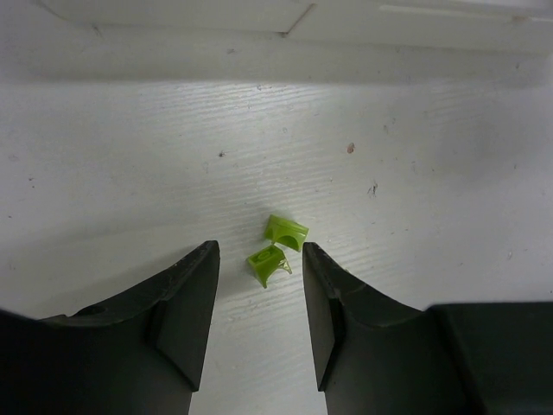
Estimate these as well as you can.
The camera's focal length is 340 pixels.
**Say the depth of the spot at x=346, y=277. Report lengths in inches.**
4 in

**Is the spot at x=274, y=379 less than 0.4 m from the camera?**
Yes

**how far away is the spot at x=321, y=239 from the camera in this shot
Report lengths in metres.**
0.18 m

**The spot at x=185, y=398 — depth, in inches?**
4 in

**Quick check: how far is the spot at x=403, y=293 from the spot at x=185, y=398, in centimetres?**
15 cm

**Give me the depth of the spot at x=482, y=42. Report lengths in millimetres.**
183 mm

